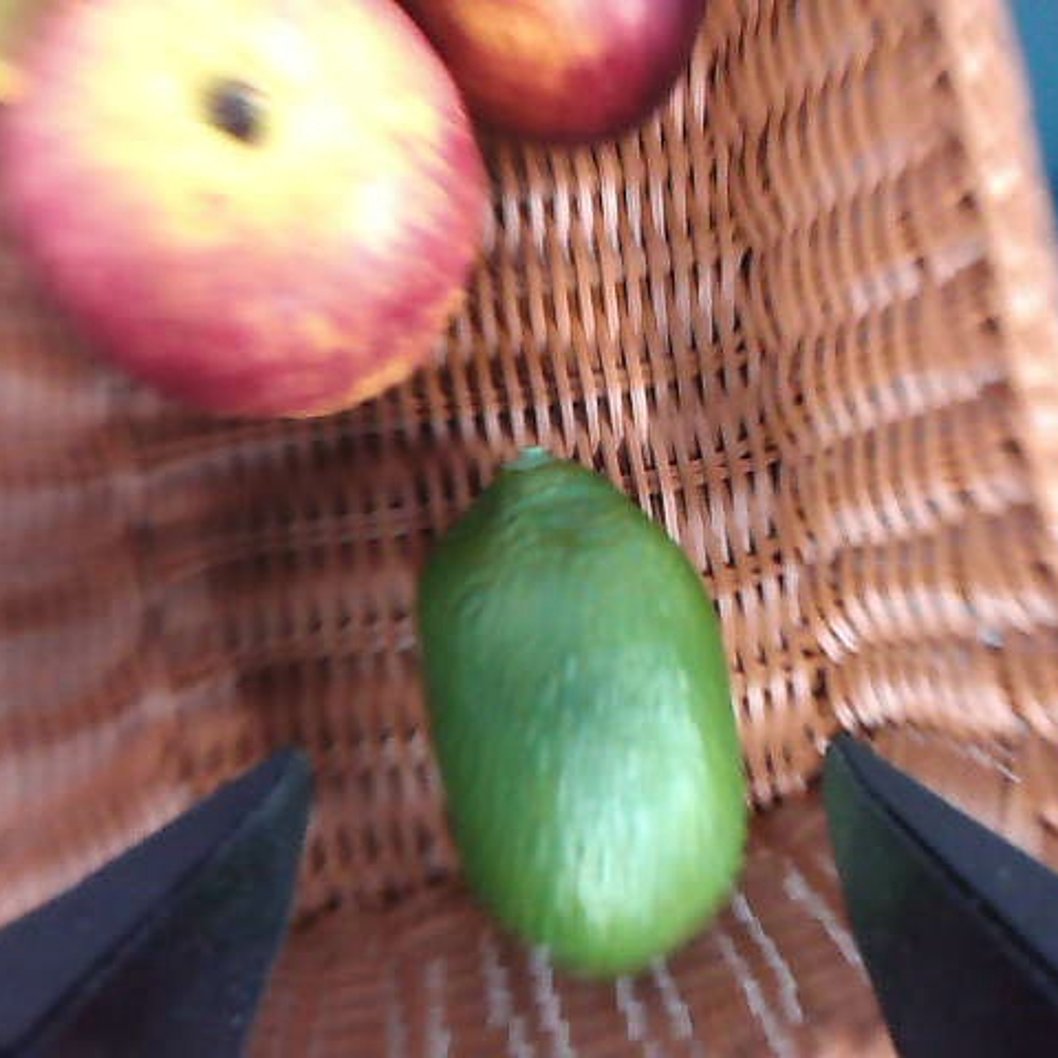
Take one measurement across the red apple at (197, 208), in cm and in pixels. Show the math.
Actual size ~ 7.0 cm
Edge pixels: (5, 208), (483, 208)
Apparent size = 483 - 5 = 478 px
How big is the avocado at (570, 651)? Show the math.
Actual size ~ 8.7 cm
Edge pixels: (537, 449), (624, 973)
Apparent size = sqrt((624 - 537)**2 + (973 - 449)**2) = 531 px
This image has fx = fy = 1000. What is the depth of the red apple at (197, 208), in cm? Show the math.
Depth = focal length * actual size / apparent size = 1000 * 7.0 / 478 = 14.6 cm
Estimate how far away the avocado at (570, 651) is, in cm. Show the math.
Depth = focal length * actual size / apparent size = 1000 * 8.7 / 531 = 16.4 cm
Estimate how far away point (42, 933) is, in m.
0.080
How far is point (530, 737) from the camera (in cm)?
15.3
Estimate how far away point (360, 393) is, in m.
0.166
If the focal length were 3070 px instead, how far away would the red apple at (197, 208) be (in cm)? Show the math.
Depth = focal length * actual size / apparent size = 3070 * 7.0 / 478 = 45.0 cm
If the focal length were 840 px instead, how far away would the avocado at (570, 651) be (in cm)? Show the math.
Depth = focal length * actual size / apparent size = 840 * 8.7 / 531 = 13.8 cm
